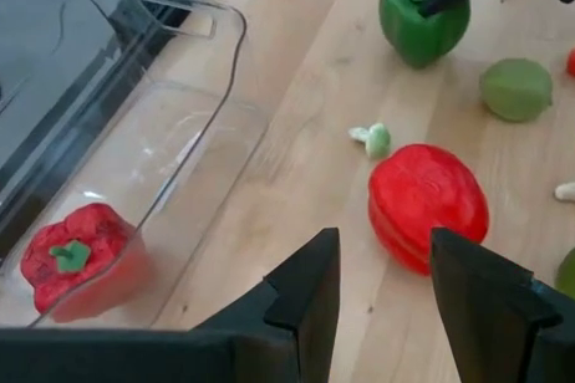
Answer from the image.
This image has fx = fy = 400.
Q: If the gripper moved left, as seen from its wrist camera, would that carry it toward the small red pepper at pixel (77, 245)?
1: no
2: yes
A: 2: yes
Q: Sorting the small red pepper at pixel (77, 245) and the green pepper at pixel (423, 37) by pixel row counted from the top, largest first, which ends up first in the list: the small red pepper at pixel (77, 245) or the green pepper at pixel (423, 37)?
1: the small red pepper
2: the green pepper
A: 1: the small red pepper
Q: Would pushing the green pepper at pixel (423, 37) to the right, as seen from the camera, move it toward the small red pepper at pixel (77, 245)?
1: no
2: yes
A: 1: no
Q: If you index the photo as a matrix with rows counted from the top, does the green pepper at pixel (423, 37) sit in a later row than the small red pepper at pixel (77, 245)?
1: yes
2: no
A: 2: no
